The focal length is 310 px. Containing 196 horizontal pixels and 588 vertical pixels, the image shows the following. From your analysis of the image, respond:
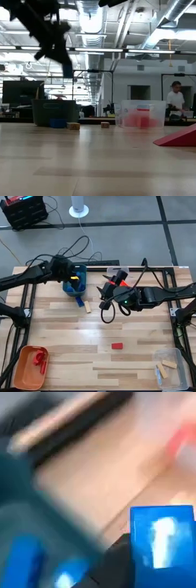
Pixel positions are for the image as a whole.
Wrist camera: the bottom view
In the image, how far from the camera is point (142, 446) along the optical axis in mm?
372

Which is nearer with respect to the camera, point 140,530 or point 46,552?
point 140,530

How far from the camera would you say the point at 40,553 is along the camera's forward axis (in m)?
0.281

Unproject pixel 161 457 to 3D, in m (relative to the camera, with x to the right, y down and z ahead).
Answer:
(0.076, -0.039, 0.366)

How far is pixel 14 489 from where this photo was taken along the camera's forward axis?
11.80 inches

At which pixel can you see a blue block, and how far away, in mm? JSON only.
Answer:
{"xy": [165, 562], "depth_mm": 86}

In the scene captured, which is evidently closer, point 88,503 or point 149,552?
point 149,552

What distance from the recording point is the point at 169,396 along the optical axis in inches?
16.20

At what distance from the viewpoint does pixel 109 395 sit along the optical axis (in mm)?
391

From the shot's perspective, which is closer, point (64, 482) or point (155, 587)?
point (155, 587)

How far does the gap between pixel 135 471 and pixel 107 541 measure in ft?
0.294

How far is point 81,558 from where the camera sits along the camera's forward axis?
296 mm

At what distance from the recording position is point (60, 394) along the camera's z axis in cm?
153.9

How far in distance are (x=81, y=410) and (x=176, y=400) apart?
0.132 meters

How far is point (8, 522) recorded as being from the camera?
31.5 cm

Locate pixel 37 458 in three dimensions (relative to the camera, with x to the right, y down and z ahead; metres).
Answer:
(-0.062, -0.033, 0.339)

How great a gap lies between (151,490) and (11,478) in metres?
0.149

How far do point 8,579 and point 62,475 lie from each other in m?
0.129
